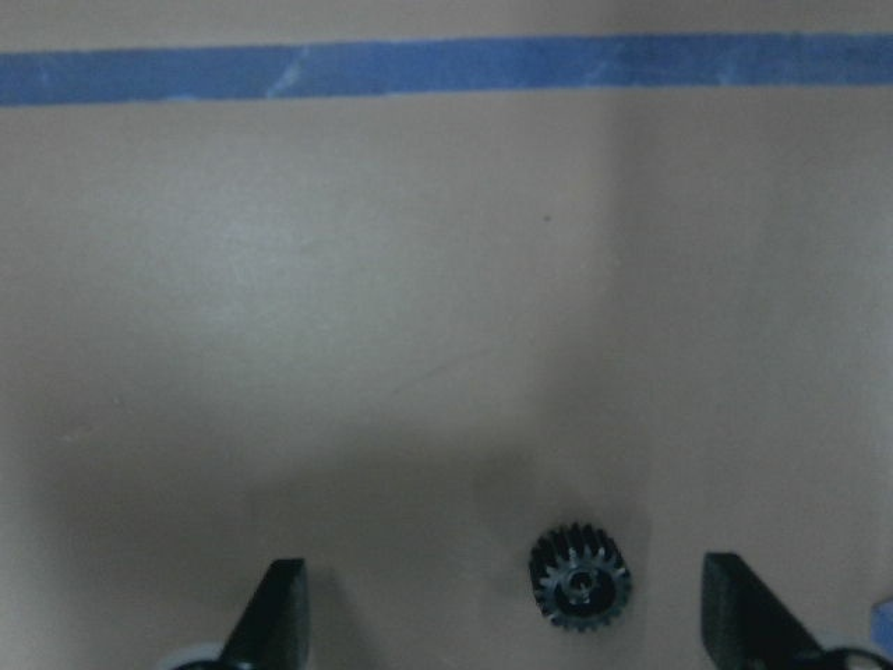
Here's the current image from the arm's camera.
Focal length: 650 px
- To grab the small black bearing gear, do I steer left or right?
- right
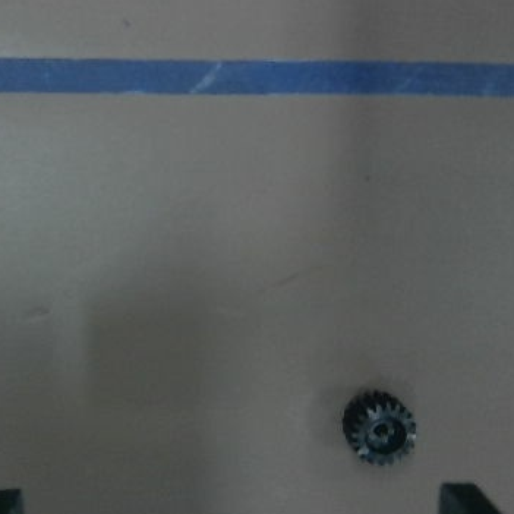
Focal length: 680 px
- To grab the small black bearing gear, do I steer left or right?
- right
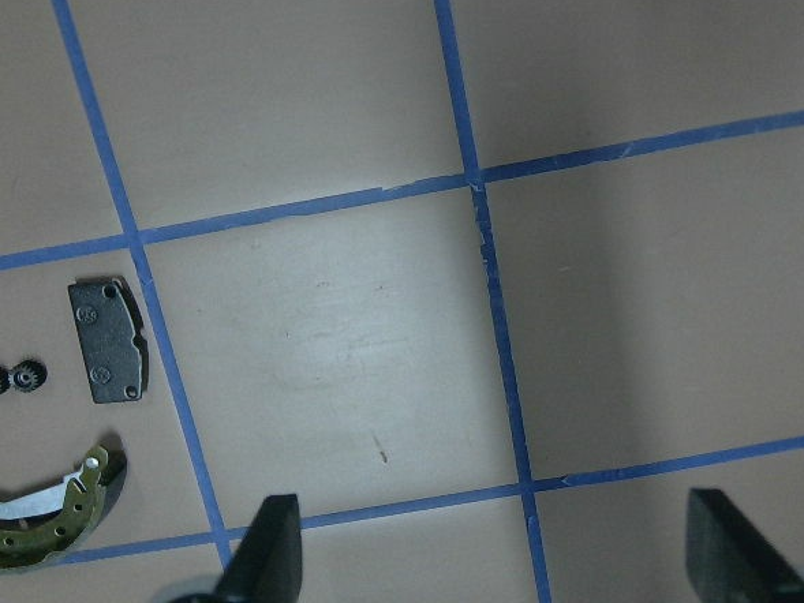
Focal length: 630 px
- To grab the small black bearing gear seen at column 29, row 377, do I steer left or right?
- left
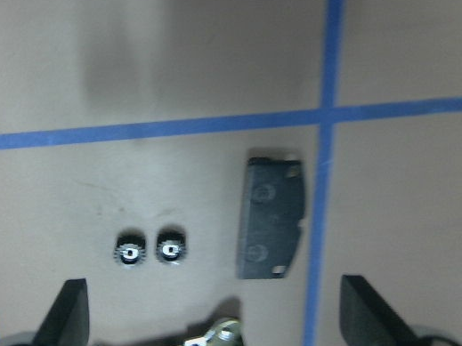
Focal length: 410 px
- To grab the small black bearing gear seen at column 130, row 246, do I steer left or right?
- left
